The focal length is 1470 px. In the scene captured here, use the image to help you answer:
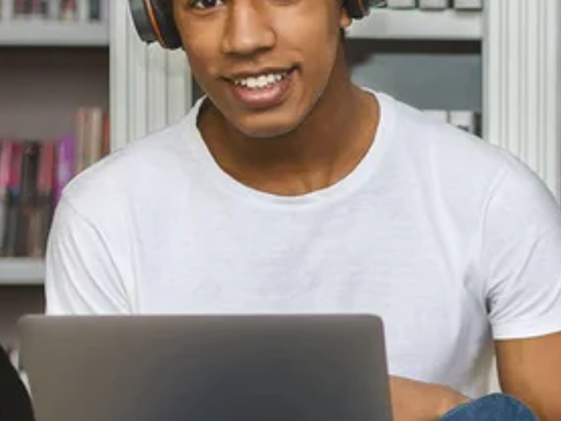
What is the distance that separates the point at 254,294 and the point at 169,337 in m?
0.34

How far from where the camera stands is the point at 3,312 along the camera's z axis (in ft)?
8.14

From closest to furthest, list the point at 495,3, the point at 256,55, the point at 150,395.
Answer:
1. the point at 150,395
2. the point at 256,55
3. the point at 495,3

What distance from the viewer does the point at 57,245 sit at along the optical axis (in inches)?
53.9

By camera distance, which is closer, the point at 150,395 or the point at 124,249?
the point at 150,395

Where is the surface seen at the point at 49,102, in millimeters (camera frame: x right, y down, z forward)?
(-392, -184, 2490)

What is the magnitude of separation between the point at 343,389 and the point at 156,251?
1.27 feet

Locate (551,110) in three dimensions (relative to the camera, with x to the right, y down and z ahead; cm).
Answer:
(38, -14, 206)

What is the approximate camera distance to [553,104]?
206 centimetres

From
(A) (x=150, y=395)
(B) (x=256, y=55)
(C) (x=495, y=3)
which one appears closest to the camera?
(A) (x=150, y=395)

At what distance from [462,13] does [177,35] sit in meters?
0.79

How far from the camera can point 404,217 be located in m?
1.36

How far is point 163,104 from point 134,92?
4 cm

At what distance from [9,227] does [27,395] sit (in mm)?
1068

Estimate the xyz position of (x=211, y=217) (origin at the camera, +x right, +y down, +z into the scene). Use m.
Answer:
(-0.06, 0.01, 1.36)

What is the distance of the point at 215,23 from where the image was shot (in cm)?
131

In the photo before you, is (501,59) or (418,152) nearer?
(418,152)

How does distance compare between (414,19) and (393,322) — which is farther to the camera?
(414,19)

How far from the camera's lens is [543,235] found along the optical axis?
133 centimetres

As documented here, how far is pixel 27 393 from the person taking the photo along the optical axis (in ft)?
4.08

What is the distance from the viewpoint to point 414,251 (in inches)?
53.2

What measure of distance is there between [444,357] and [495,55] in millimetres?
797

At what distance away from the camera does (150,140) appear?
1410 mm
